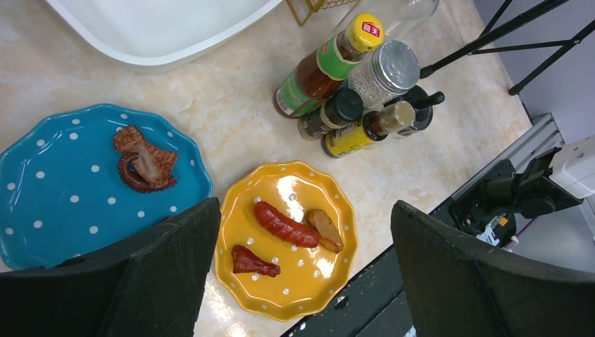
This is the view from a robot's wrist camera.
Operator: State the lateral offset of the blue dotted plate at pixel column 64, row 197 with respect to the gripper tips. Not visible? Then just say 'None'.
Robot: Left 24.3 cm.
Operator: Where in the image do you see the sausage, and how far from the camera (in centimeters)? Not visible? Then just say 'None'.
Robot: column 284, row 225, 36.5 cm
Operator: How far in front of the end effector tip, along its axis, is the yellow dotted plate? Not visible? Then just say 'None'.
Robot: 5.9 cm.
